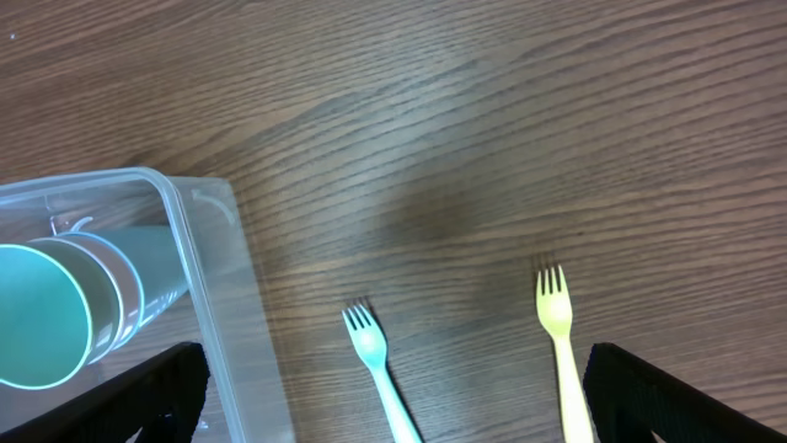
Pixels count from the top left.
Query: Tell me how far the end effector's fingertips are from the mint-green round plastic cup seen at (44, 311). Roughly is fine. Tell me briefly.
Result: 22 cm away.
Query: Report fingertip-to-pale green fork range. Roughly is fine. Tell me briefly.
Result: The fingertips are 24 cm from the pale green fork.
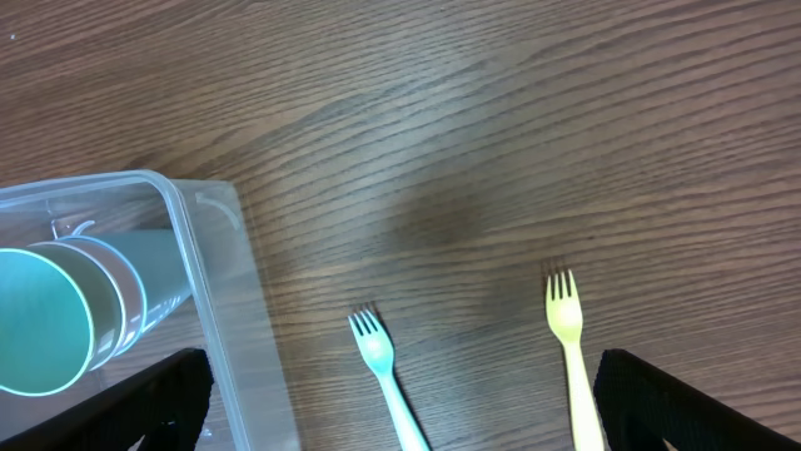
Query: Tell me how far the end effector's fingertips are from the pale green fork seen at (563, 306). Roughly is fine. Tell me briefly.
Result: 24 cm away.
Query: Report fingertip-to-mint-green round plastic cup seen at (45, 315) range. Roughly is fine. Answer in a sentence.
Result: The fingertips are 22 cm from the mint-green round plastic cup seen at (45, 315).
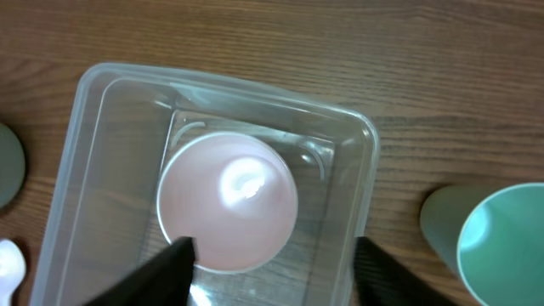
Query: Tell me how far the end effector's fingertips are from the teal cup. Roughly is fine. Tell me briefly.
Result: 22 cm away.
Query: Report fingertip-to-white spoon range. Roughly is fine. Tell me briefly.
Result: The fingertips are 33 cm from the white spoon.
